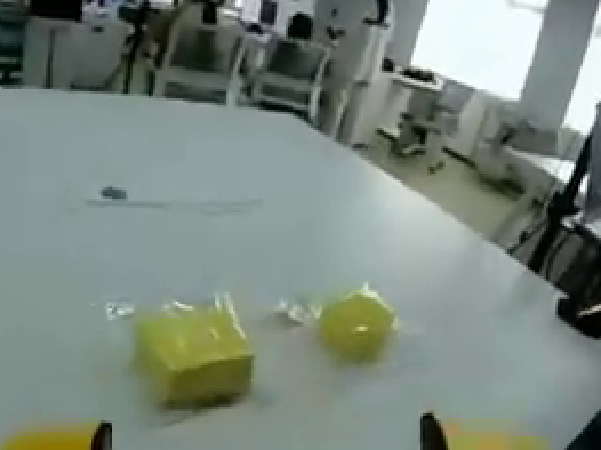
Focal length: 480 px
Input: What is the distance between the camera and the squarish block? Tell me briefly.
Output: It's roughly 382mm from the lens.
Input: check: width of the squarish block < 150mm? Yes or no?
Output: Yes
